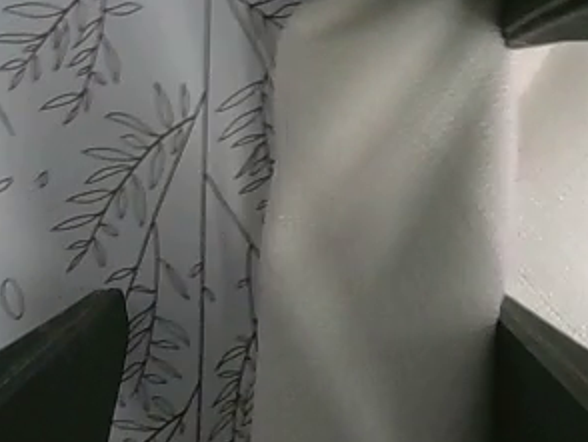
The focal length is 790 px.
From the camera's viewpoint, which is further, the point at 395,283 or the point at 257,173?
the point at 257,173

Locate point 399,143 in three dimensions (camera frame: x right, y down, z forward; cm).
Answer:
(1.8, -1.3, 13.2)

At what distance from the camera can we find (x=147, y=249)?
0.15 meters

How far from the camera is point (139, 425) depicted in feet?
0.52

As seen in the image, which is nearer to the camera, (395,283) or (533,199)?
(395,283)

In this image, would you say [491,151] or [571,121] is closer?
[491,151]

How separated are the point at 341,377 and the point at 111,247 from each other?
5.2cm

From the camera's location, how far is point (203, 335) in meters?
0.16

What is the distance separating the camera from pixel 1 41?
0.483ft

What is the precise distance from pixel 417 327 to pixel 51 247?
7.2 centimetres

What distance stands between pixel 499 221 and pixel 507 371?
26 mm

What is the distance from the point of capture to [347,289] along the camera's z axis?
13.5cm

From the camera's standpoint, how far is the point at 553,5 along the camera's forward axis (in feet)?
0.32

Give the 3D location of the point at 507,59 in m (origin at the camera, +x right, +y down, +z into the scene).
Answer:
(0.036, -0.027, 0.132)

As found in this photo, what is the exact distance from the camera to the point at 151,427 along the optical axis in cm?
15.8

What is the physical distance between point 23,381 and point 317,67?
2.67 inches

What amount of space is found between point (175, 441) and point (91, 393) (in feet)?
0.12

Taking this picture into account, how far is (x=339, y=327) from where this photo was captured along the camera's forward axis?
0.14 metres

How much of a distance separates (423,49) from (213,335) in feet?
0.23

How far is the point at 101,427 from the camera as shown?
0.439 feet

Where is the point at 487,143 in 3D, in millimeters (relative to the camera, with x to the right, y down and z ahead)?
(32, -13, 131)
